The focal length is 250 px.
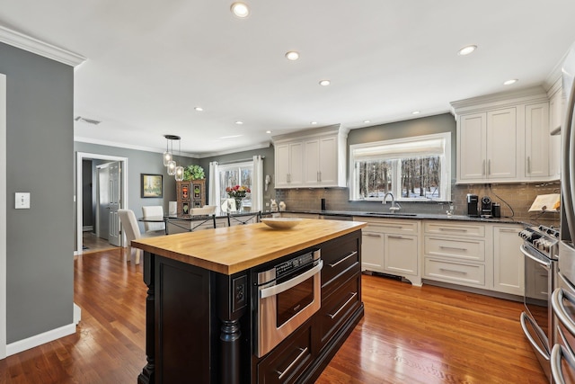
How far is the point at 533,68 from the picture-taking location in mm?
2461

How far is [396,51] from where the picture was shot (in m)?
2.19

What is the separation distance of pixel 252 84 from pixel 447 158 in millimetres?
3040

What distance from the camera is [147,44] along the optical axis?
82.2 inches

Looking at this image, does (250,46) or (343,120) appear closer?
(250,46)

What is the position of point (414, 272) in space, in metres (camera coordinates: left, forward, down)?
(-1.71, 3.39, 1.08)

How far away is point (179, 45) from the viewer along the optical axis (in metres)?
2.11

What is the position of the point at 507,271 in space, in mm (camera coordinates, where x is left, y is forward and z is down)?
(-2515, 2885, 905)

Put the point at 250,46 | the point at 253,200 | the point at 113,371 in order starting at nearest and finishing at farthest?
the point at 113,371
the point at 250,46
the point at 253,200

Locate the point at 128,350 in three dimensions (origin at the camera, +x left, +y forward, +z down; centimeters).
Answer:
(125, 198, 124)

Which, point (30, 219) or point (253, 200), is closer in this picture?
point (30, 219)

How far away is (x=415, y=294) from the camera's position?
3.09 meters

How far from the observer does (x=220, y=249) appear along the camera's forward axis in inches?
53.7

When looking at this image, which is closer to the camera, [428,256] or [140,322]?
[140,322]

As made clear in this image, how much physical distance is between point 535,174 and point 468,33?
2.06 m

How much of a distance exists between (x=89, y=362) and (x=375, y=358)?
2.11 m

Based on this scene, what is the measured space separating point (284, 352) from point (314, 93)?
2.73 metres

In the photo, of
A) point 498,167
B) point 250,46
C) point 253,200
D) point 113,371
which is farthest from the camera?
point 253,200

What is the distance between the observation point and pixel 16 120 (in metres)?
1.98

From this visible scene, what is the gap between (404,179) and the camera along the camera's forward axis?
165 inches

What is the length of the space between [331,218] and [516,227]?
2391 mm

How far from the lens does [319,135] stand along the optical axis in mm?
4727

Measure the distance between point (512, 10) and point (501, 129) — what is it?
189 cm
